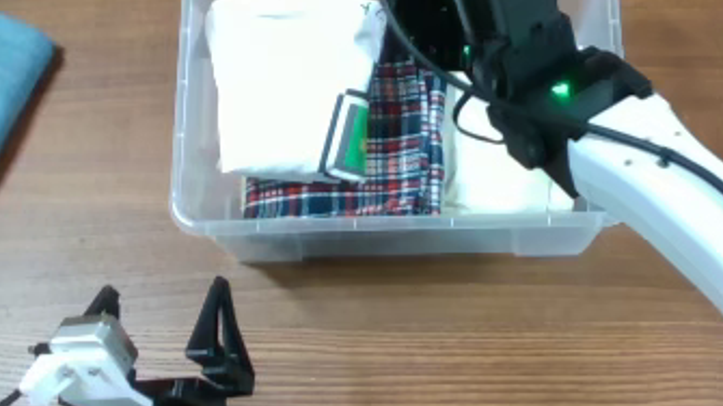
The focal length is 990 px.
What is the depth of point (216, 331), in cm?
70.1
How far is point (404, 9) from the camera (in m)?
0.739
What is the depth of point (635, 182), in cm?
54.9
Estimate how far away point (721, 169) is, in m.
0.536
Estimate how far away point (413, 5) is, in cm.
73.9
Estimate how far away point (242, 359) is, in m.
0.729
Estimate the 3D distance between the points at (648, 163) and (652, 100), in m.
0.051
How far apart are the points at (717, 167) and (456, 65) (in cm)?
27.6
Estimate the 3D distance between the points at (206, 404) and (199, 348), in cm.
4.6
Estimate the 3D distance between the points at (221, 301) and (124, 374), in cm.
8.6
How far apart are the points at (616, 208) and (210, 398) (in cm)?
32.9
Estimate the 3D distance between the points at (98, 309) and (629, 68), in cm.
43.4
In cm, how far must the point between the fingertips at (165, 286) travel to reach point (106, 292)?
4.9
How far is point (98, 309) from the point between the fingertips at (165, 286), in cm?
5.3
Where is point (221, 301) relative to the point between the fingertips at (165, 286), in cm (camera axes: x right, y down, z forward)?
4.9, 1.0, -2.7
